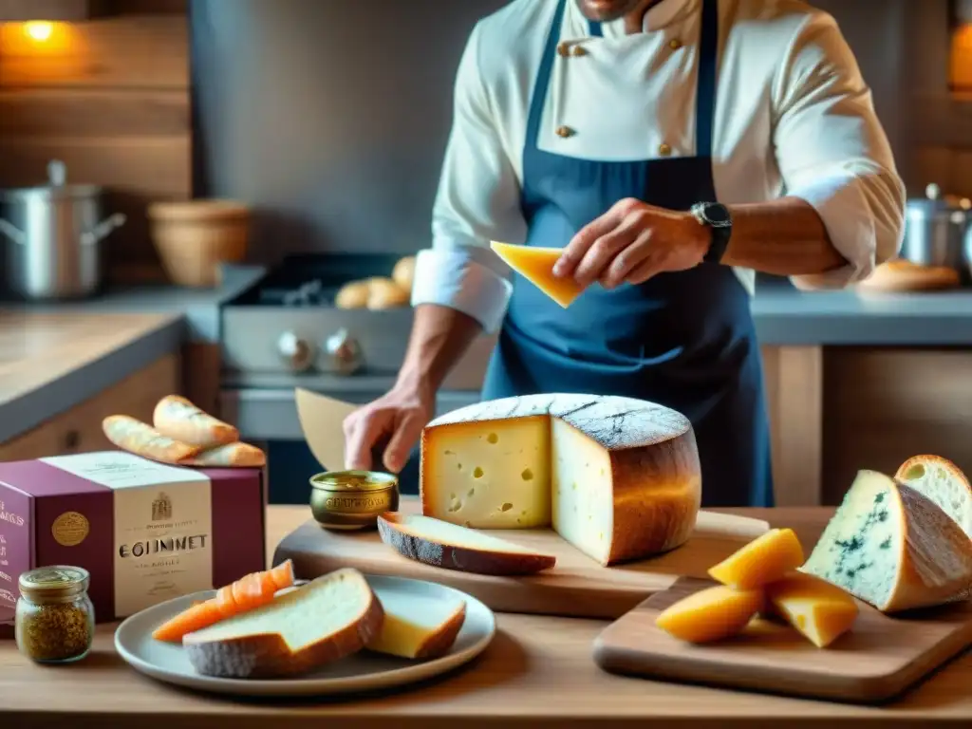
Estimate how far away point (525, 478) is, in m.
1.53
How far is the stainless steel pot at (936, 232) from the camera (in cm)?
311.7
